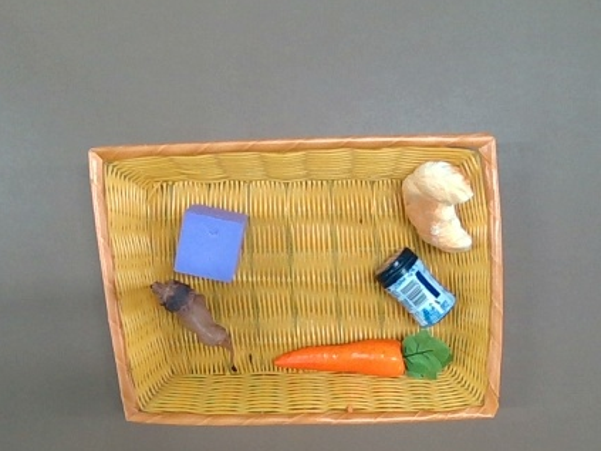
Of the two objects, the yellow basket at (323, 205) and the purple block at (209, 249), the one with the shorter real length is the purple block.
Seen from the camera, the offset of the purple block at (209, 249) from the yellow basket at (323, 205) is 4.5 inches to the left, 2.1 inches down and 2.0 inches back.
